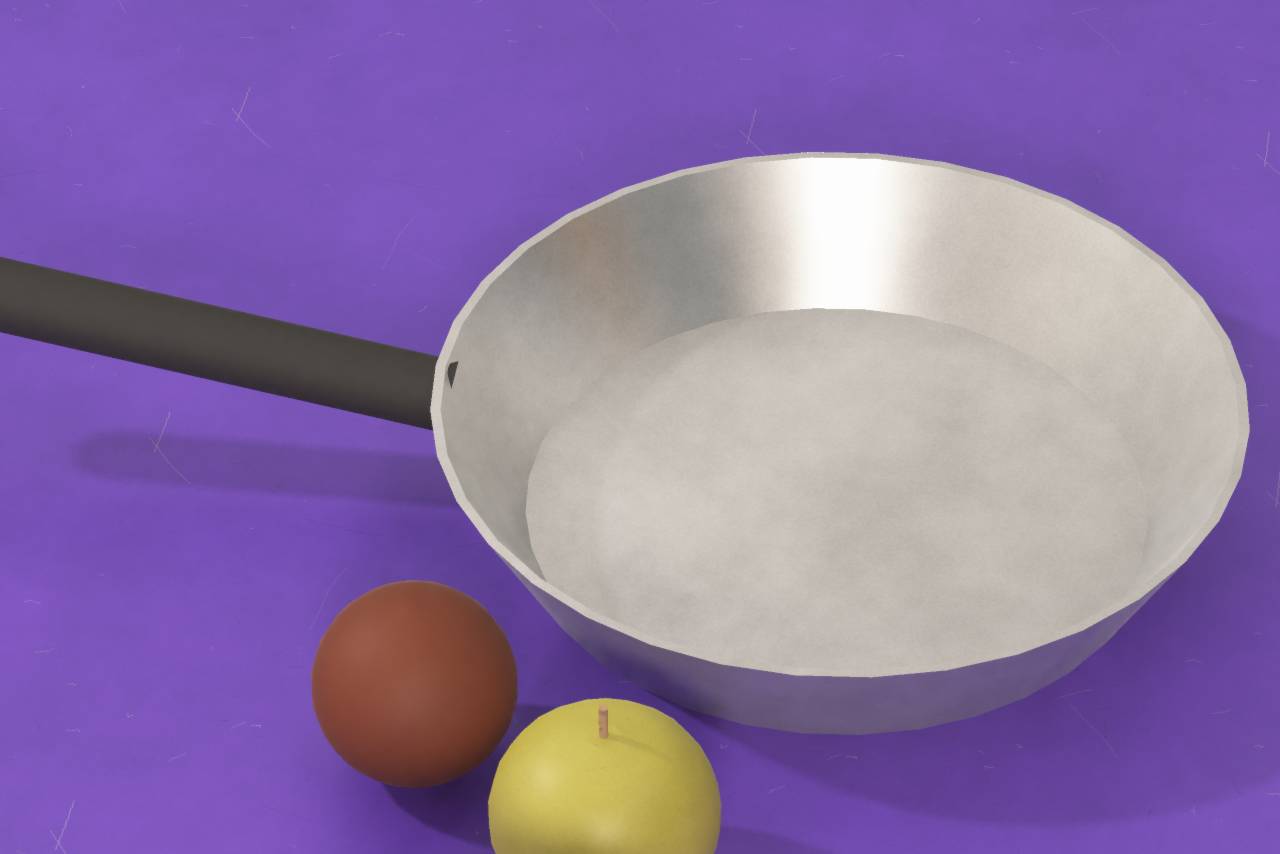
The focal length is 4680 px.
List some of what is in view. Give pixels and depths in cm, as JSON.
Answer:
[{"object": "pan", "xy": [788, 427], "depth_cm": 142.6}]

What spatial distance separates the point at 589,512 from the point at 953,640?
0.12m

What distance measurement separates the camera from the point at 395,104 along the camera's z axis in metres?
1.56

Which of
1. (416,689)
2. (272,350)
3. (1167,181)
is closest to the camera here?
(416,689)

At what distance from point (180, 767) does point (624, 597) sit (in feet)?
0.47

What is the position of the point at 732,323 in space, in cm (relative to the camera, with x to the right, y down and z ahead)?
(2.9, -3.2, 146.5)

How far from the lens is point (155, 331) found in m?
1.38

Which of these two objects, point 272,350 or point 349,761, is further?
point 272,350

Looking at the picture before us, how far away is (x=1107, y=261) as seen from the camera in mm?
1434

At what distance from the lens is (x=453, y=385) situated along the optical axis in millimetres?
1385

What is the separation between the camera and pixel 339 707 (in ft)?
4.21

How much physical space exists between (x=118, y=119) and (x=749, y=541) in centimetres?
29.9

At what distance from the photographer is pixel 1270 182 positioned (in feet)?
5.00

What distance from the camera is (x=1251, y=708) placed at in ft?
4.38

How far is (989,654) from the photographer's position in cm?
128.8

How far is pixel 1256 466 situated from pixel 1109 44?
0.22 meters

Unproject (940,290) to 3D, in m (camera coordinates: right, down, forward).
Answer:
(0.094, -0.043, 1.463)

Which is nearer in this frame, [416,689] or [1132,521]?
[416,689]
